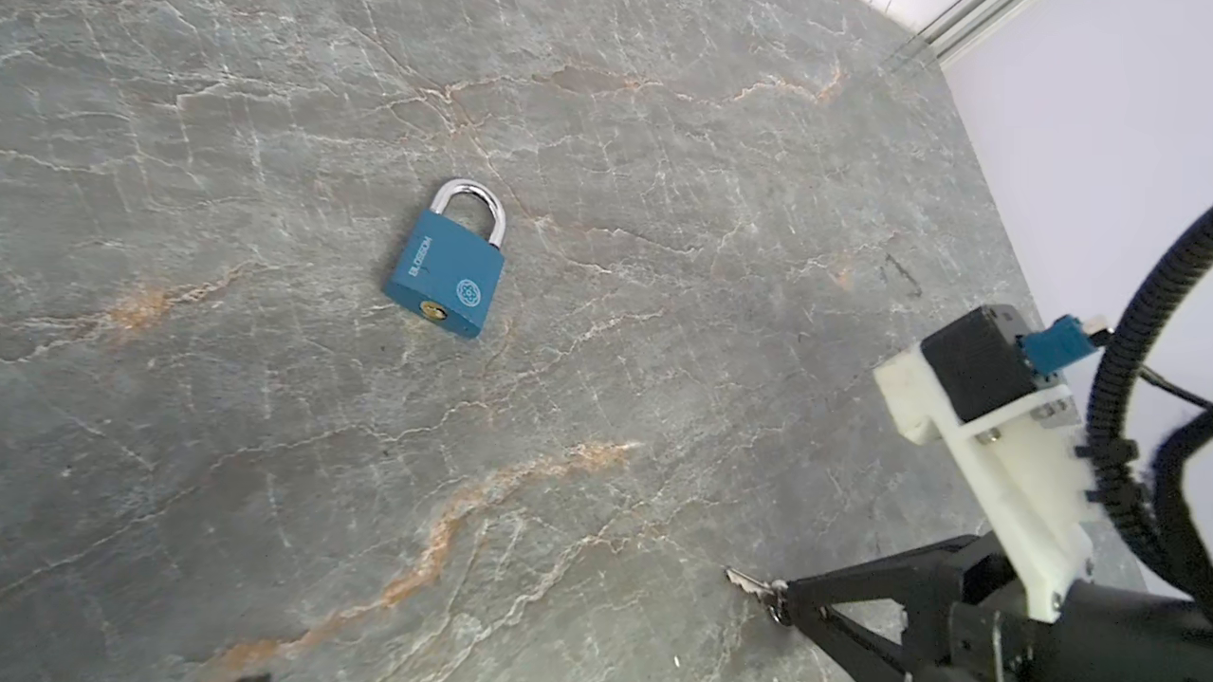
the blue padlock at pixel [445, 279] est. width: 0.035 m
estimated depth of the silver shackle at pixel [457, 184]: 0.263 m
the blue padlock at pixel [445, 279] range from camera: 0.238 m
